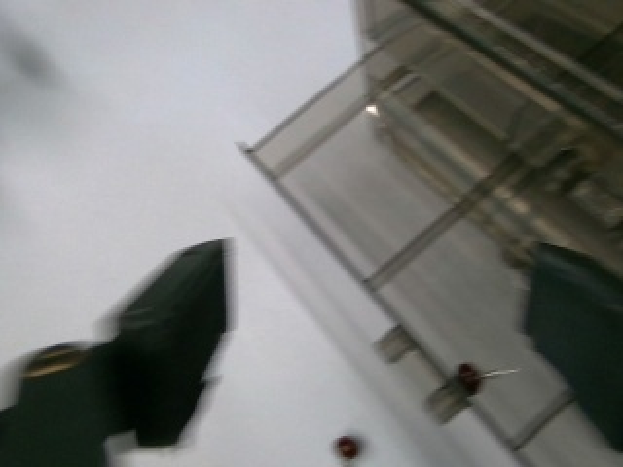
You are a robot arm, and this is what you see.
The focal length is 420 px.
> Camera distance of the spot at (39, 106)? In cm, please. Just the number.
31.8
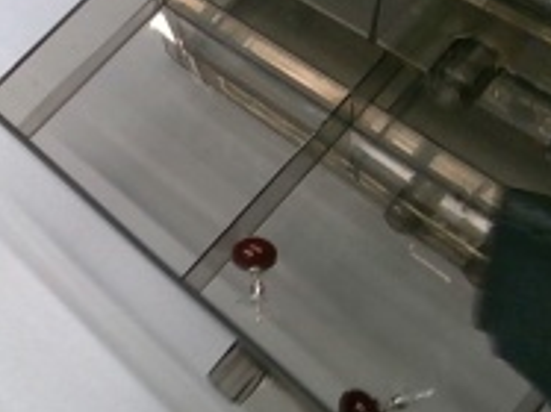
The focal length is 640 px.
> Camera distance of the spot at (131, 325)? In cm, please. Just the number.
19.7
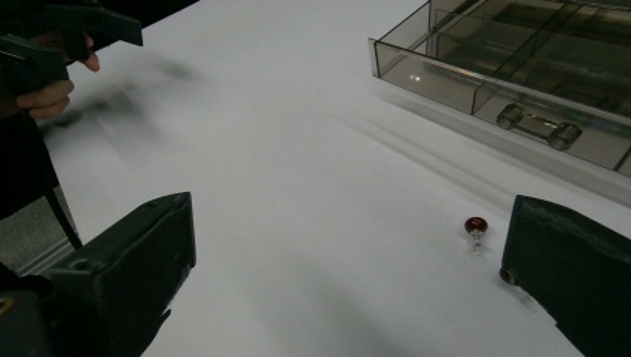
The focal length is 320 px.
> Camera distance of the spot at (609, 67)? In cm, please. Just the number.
17.9
